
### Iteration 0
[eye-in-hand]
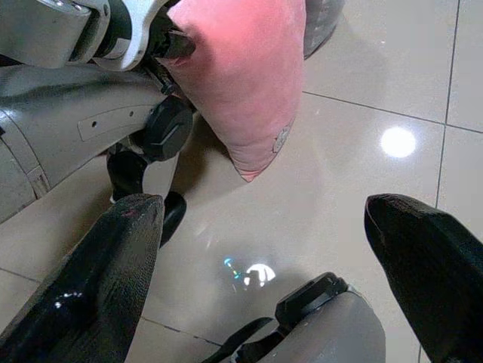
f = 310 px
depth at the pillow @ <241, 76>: 38.1 cm

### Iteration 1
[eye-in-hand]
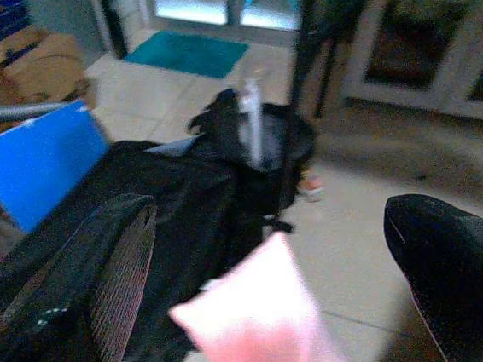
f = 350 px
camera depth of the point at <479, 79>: 115.6 cm
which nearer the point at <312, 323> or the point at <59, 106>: The point at <312, 323>
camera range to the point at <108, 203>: 8.6 cm
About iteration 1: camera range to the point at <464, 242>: 6.8 cm
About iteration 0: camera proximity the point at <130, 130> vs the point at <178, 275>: The point at <130, 130>
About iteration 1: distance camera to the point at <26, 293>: 6.0 cm
